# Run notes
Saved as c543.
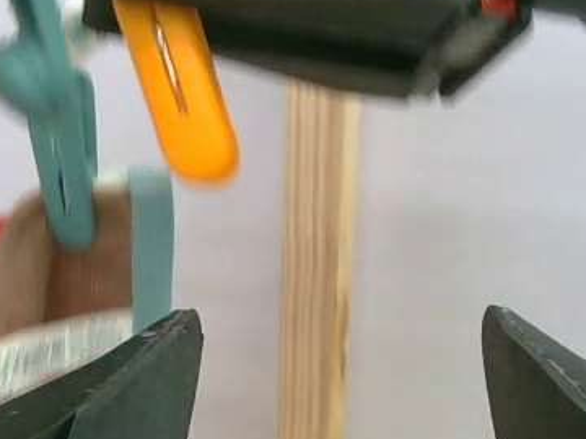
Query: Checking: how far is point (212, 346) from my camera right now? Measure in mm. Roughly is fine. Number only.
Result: 512
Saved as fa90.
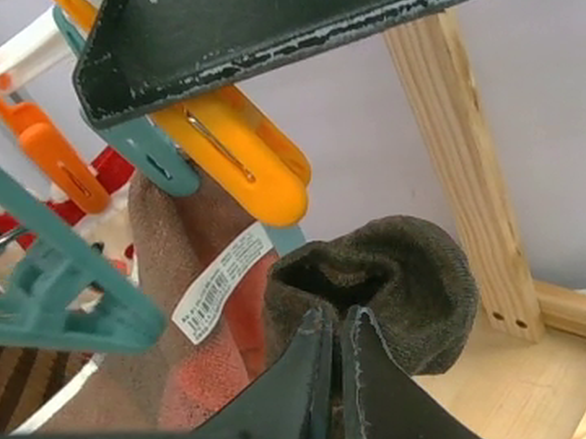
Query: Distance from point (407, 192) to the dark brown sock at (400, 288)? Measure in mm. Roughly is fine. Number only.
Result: 428
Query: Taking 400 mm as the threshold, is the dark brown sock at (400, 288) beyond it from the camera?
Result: No.
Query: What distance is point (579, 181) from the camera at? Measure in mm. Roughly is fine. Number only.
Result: 508
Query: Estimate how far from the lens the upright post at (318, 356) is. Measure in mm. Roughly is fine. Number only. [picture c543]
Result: 403
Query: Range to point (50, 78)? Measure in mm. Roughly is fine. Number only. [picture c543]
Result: 143
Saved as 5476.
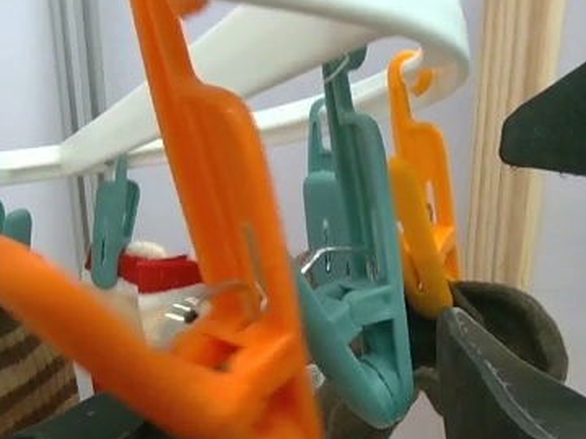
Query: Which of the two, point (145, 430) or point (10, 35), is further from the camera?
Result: point (10, 35)
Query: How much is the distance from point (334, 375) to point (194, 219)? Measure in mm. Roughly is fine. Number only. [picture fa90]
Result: 146
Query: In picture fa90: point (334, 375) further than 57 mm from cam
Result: Yes.
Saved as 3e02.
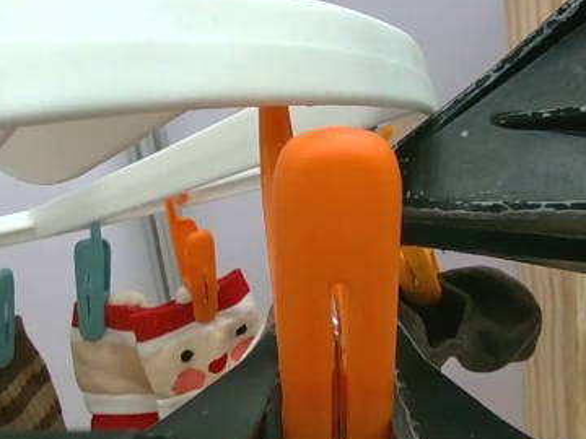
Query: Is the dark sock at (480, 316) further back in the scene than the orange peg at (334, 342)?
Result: Yes.
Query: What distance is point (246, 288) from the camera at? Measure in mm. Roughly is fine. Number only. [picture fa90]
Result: 248
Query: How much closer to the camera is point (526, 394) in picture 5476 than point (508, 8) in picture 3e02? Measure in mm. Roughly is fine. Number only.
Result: 282
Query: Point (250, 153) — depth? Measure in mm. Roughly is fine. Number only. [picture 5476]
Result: 91
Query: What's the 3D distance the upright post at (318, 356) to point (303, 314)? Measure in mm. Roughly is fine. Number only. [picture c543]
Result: 28
